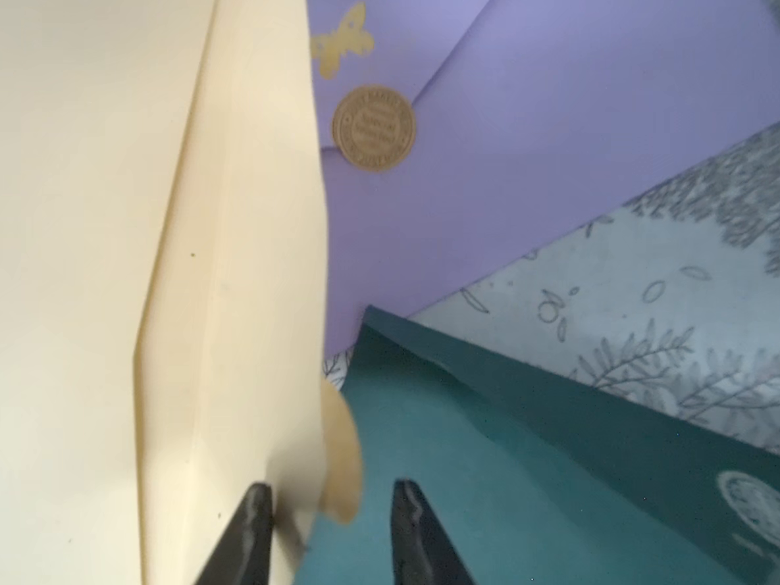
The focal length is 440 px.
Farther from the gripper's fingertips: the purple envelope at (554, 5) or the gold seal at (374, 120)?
purple envelope
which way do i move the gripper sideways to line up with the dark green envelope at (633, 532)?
right
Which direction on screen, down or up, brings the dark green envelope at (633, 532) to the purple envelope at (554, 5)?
up
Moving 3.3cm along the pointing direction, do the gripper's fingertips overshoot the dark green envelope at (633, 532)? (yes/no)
Yes.
